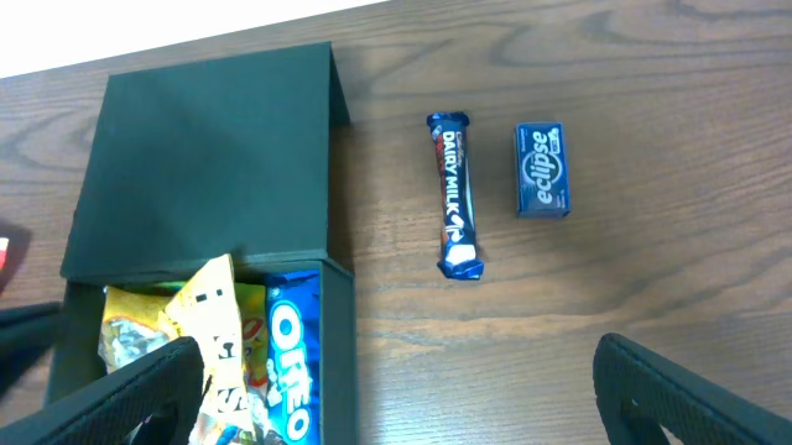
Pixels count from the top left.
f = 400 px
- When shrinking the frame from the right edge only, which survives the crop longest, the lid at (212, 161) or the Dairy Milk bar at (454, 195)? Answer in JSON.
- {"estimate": "the lid"}
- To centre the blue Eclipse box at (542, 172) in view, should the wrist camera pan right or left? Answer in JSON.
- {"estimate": "right"}
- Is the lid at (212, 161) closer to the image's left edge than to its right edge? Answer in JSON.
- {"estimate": "yes"}
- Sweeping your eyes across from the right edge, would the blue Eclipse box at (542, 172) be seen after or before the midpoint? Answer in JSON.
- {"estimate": "before"}
